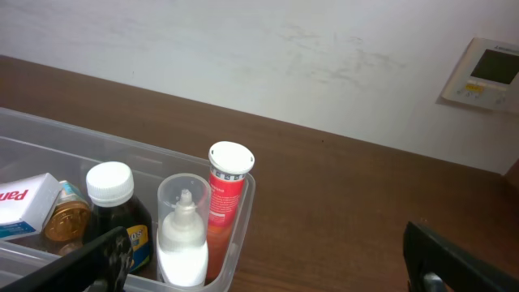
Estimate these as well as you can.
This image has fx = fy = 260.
Give me the range from the camera to the white bottle at (183,235). Measure in centimeters. Reply in plain English.
Answer: Close to 16.5 centimeters.
how far ahead along the gripper direction is the orange tube at (227,194)
Measure in centimeters. Reply in plain English.
Answer: Roughly 9.6 centimeters ahead of the tips.
fingers to the dark bottle at (113,213) how far
Measure in centimeters. Reply in plain English.
Answer: 14.9 centimeters in a straight line.
Left or right of the claw is the orange tube at (227,194)? Reply in plain English.
Answer: Looks like left.
Whether the white bottle at (183,235) is to the gripper's right.
Answer: no
